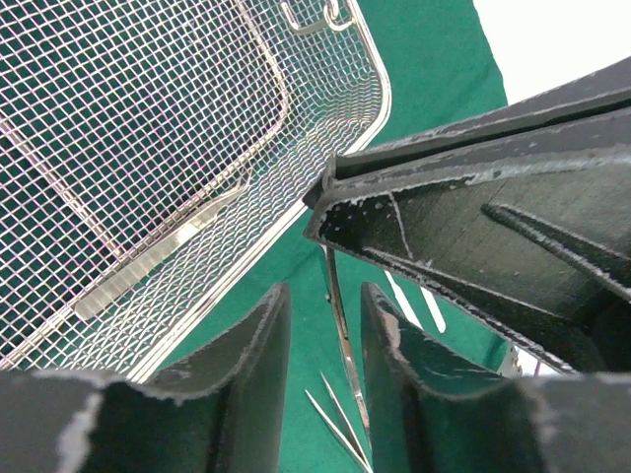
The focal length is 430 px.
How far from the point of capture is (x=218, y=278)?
186mm

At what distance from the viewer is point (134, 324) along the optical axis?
189 millimetres

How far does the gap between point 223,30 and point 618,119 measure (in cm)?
23.4

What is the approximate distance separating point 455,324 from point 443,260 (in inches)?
15.20

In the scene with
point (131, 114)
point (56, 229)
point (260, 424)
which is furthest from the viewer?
point (131, 114)

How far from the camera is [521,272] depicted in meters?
0.092

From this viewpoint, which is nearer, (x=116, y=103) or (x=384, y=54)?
(x=116, y=103)

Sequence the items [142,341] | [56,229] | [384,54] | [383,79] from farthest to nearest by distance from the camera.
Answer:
[384,54] → [383,79] → [56,229] → [142,341]

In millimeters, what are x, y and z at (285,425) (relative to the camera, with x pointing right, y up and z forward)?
(-20, -127, 287)

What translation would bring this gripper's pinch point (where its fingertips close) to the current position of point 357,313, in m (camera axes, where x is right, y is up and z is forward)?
(0.031, -0.042, 0.188)

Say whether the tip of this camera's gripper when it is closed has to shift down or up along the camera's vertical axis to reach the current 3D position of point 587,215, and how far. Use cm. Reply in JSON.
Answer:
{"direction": "up", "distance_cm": 2.3}

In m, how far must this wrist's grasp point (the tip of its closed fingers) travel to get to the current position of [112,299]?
0.117

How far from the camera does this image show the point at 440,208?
8.3 cm

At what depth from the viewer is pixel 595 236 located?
8.4cm

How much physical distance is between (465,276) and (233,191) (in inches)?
7.06

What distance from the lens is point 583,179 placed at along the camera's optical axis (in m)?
0.076

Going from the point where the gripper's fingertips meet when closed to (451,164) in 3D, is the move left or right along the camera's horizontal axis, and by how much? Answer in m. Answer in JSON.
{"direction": "right", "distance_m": 0.022}

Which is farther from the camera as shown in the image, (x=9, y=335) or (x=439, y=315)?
(x=439, y=315)

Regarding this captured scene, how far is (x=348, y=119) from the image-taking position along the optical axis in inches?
10.80

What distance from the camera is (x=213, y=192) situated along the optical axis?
0.249 metres

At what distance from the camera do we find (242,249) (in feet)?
0.663

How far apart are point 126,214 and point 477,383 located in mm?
196

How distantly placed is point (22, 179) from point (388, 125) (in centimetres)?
27.1

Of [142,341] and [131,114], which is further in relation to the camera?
[131,114]

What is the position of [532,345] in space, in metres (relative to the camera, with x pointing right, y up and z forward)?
(0.048, -0.024, 0.093)

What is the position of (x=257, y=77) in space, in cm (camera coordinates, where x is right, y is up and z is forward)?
(-3.6, 10.1, 27.0)

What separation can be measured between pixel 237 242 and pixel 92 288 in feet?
0.233
